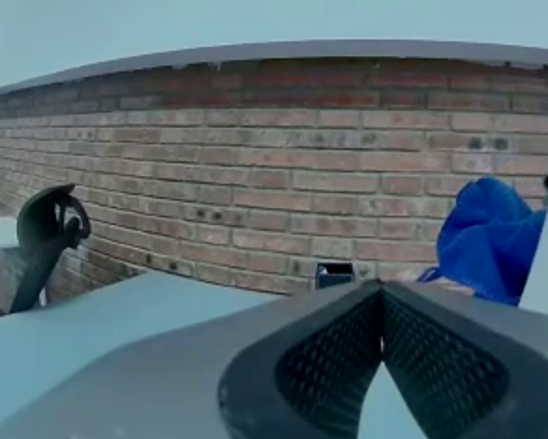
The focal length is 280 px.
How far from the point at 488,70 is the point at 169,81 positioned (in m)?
1.061

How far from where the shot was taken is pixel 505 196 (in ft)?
0.535

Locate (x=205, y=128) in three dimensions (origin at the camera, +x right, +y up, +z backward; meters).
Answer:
(-0.230, 0.281, -0.918)

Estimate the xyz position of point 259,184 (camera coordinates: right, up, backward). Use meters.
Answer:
(-0.043, 0.100, -0.857)

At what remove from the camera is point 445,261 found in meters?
0.186

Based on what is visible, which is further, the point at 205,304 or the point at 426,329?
the point at 205,304

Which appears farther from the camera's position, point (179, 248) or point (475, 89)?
point (179, 248)

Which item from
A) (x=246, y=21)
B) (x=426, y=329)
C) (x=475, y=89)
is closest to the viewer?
(x=426, y=329)

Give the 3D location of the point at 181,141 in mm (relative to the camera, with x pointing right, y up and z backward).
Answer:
(-318, 245, -963)

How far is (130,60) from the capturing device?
2.949ft

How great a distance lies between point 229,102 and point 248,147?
6.44 inches

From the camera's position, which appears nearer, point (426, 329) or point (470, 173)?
point (426, 329)

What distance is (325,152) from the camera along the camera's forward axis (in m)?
0.765

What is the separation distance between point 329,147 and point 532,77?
25.01 inches

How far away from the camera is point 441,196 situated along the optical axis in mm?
652

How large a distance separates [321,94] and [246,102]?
0.792ft

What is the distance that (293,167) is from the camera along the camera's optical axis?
80.9 cm

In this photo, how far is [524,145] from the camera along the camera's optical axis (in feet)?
1.761

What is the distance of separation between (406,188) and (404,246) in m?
0.158

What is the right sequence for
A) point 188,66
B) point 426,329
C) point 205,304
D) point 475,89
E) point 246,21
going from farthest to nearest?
point 188,66 → point 205,304 → point 246,21 → point 475,89 → point 426,329

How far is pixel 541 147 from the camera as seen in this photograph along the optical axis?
516 mm

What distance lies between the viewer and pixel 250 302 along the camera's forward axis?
831 millimetres

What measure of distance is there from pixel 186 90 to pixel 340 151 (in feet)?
1.904
